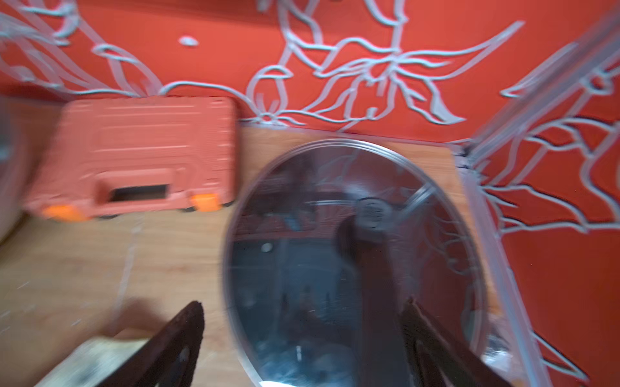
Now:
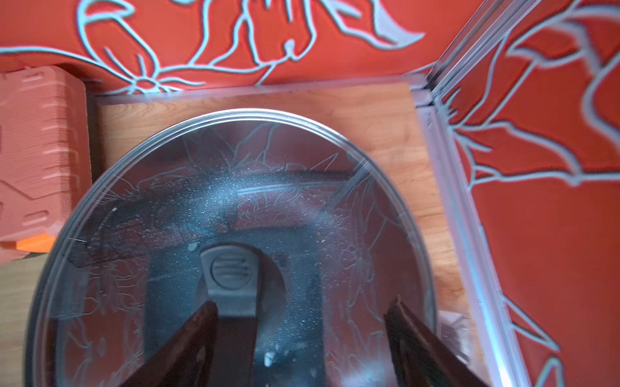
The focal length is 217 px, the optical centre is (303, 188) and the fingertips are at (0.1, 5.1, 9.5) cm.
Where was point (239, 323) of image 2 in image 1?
[381, 248]
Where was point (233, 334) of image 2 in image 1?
[378, 255]
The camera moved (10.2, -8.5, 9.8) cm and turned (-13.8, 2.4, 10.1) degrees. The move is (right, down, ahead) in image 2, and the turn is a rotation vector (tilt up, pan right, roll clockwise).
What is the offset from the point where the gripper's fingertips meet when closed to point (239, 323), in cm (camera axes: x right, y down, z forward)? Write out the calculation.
Same point in image 1: (381, 248)
Lens distortion: small
Corrected for the turn = (381, 248) rotated by (13.8, -2.4, -10.1) degrees = (373, 181)
Disparity in y = 181 - 323 = -142 px
Pixels from centre = 181 - 188 = -7 px
Depth = (focal length * move down - pixels from centre * move ahead) / disparity = (217 * (-8.5) - (-7) * 9.8) / (-142) = (-1844.5 - (-68.6)) / (-142) = -1775.9 / (-142) = 12.5 cm
Right of the camera: about -3.7 cm
Down from the camera: about 7.3 cm
From the fingertips = (right, down, depth) - fingertips = (-3.7, 7.3, 12.5) - (0.1, 5.1, 9.5) = (-3.8, 2.2, 3.0) cm
Would closing now pinch that exact spot? no
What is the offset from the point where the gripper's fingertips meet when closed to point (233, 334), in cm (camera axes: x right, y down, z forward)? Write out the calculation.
Same point in image 1: (378, 255)
Lens distortion: small
Corrected for the turn = (378, 255) rotated by (13.8, -2.4, -10.1) degrees = (371, 188)
Disparity in y = 188 - 334 = -146 px
Pixels from centre = 188 - 188 = 0 px
Depth = (focal length * move down - pixels from centre * move ahead) / disparity = (217 * (-8.5) - 0 * 9.8) / (-146) = (-1844.5 - 0) / (-146) = -1844.5 / (-146) = 12.6 cm
Right of the camera: about -4.1 cm
Down from the camera: about 8.0 cm
From the fingertips = (right, down, depth) - fingertips = (-4.1, 8.0, 12.6) - (0.1, 5.1, 9.5) = (-4.2, 2.9, 3.1) cm
Would closing now pinch that exact spot? no
